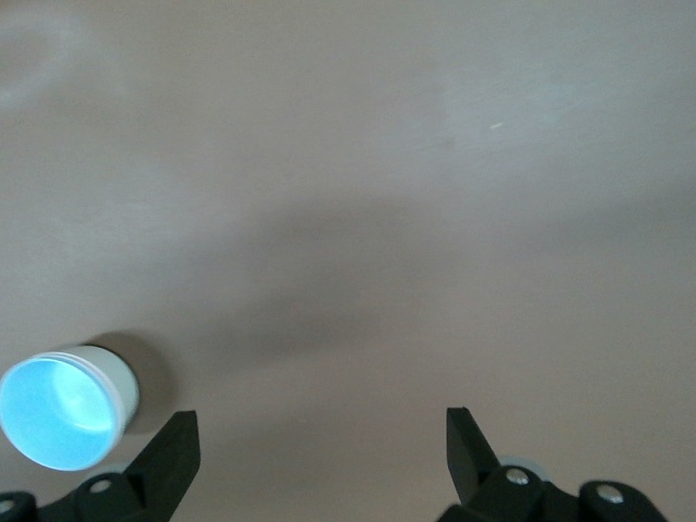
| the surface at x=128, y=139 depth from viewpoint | 404 mm |
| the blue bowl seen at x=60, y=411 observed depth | 429 mm |
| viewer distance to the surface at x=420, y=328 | 411 mm |
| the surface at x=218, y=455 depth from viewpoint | 466 mm |
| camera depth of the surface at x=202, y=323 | 436 mm |
